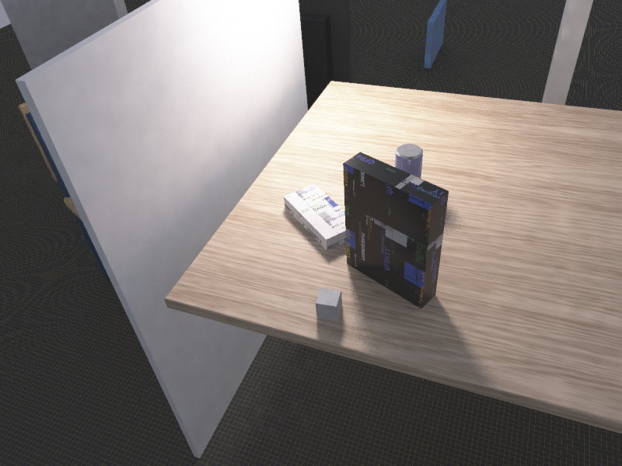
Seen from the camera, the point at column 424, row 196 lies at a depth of 35.0 in.
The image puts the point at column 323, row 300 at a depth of 40.6 in.
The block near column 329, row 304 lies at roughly 40.3 in from the camera.
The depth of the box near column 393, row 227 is 38.4 in.
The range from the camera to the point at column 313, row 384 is 72.9 in.
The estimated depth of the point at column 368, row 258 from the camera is 42.9 in.
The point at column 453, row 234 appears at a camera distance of 47.6 in.
